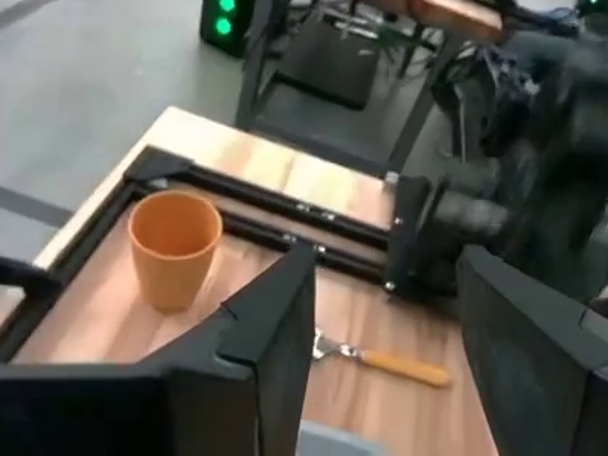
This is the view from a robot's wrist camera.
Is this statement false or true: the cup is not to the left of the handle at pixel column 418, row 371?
false
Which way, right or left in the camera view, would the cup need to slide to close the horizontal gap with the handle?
right
